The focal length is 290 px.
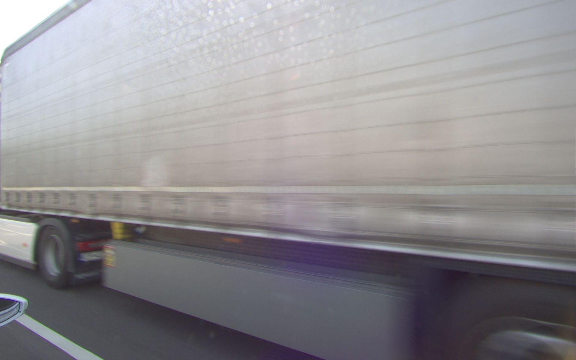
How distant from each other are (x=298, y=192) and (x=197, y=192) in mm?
1025

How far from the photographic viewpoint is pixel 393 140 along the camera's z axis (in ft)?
5.85

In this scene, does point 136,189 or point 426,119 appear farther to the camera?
point 136,189

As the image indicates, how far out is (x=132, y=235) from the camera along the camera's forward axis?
13.0 feet

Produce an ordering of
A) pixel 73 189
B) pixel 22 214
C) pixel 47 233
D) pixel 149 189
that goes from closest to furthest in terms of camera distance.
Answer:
pixel 149 189
pixel 73 189
pixel 47 233
pixel 22 214

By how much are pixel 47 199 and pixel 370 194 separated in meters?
4.91

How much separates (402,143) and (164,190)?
2.26 metres

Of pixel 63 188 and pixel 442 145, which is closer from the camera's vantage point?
pixel 442 145

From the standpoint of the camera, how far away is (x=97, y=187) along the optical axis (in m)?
3.65

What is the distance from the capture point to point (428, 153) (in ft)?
5.56

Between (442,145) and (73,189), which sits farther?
(73,189)

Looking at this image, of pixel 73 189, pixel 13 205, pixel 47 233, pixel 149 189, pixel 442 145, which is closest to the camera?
pixel 442 145

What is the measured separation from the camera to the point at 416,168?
171 centimetres

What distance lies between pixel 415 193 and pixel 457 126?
1.37 feet

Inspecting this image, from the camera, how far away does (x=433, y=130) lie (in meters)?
1.68

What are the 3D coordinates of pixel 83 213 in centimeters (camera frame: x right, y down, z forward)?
(-269, 35, 386)

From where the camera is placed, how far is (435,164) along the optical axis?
1.67 metres

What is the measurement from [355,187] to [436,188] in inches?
17.6

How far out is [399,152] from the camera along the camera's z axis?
176cm

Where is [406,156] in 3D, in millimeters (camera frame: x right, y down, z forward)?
(704, -169, 1759)

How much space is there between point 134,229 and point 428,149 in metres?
3.76

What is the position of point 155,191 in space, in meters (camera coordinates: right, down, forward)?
(-1.38, 0.06, 3.05)

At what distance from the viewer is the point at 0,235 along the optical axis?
5.55 m
